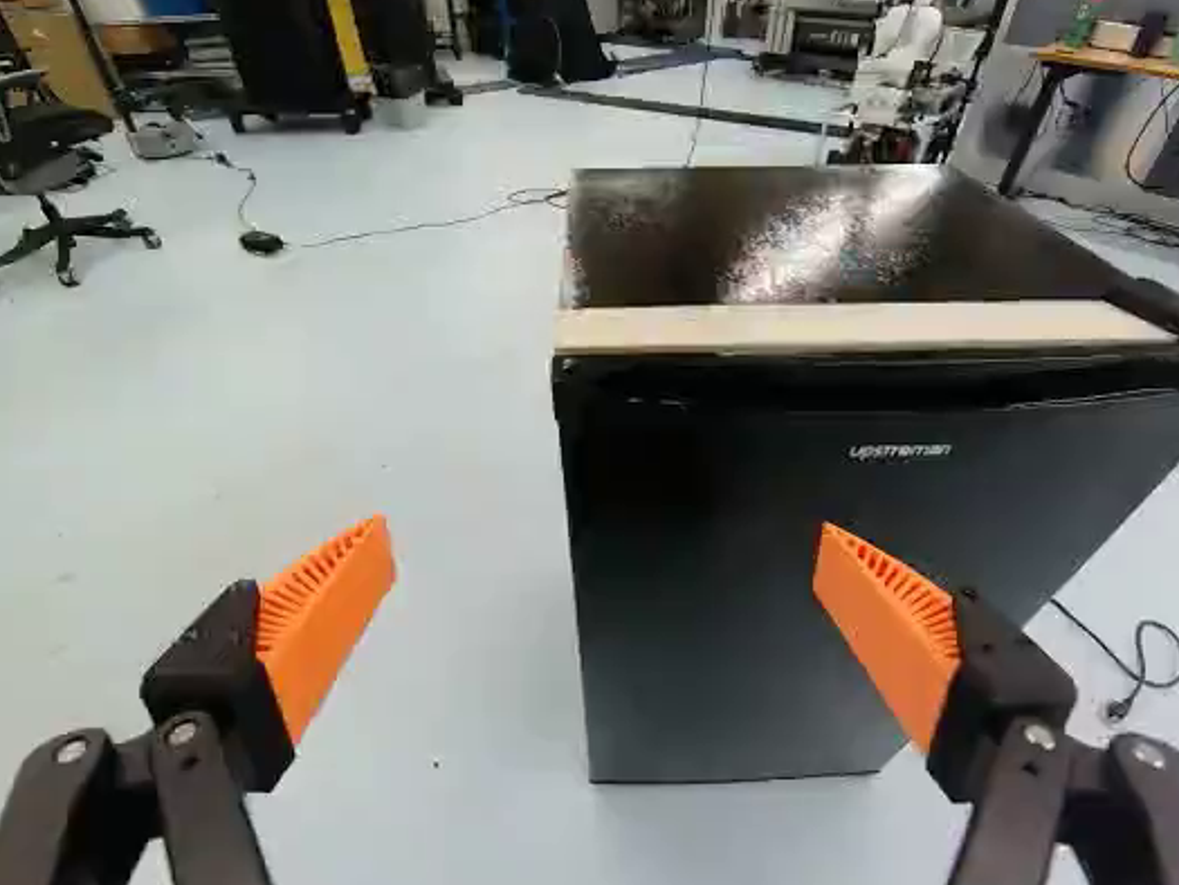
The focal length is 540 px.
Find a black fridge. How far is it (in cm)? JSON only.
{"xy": [836, 225], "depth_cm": 52.1}
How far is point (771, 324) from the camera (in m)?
0.386
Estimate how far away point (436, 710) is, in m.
0.928
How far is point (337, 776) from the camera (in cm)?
85.1
